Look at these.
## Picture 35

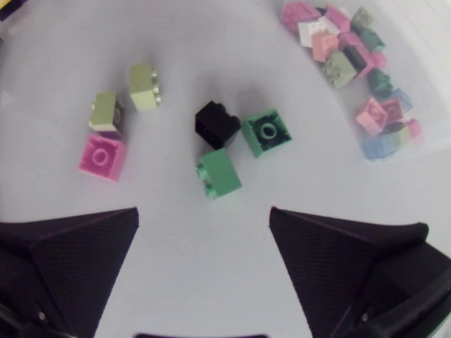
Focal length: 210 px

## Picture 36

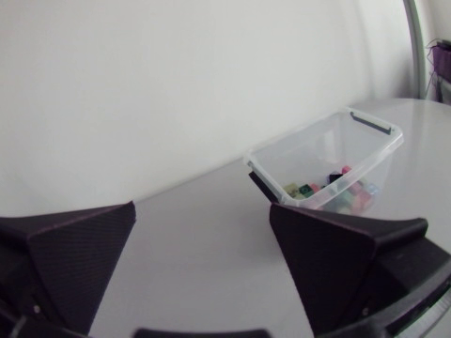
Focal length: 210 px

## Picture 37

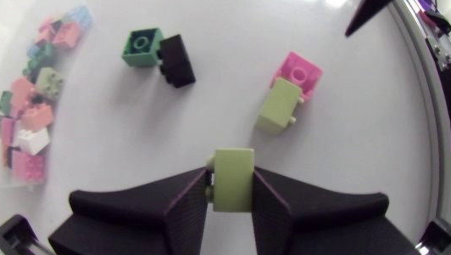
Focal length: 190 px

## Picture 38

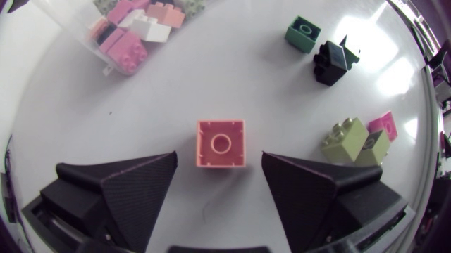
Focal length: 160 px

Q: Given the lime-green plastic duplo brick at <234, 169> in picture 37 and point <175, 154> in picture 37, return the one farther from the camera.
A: point <175, 154> in picture 37
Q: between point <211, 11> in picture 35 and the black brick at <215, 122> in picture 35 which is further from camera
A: point <211, 11> in picture 35
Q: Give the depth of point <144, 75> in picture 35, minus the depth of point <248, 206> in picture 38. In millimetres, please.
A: 51 millimetres
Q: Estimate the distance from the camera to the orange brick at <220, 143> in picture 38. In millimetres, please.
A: 105 millimetres
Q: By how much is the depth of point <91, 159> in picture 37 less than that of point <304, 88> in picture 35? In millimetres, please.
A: 69 millimetres
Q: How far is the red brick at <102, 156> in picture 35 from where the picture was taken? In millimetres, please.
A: 153 millimetres
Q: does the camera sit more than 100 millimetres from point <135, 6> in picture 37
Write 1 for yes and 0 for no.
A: 1
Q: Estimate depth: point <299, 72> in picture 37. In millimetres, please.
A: 140 millimetres
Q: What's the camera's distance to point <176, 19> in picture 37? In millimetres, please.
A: 181 millimetres
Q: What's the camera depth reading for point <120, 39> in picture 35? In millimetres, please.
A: 199 millimetres
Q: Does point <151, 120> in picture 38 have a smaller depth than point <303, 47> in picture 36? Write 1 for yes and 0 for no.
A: 1
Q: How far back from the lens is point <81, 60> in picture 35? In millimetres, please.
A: 186 millimetres
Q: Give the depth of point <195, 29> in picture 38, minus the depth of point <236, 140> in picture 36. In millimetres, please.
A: -546 millimetres
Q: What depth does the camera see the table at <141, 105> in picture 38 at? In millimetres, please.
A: 139 millimetres
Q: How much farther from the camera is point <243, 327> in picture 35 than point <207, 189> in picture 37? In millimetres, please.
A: 58 millimetres
